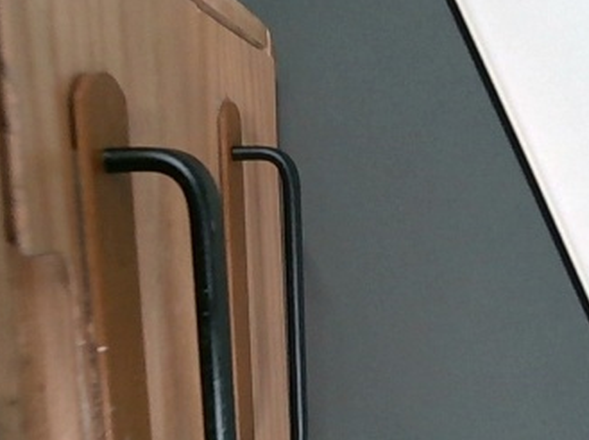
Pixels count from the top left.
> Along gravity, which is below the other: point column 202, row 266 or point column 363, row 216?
point column 363, row 216
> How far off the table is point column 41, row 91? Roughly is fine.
about 12 inches
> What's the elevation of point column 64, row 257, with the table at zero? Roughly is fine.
about 12 inches
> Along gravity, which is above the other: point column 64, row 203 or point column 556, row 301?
point column 64, row 203
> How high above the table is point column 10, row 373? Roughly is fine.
about 13 inches
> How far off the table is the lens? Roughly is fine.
about 18 inches
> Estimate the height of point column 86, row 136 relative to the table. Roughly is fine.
about 11 inches
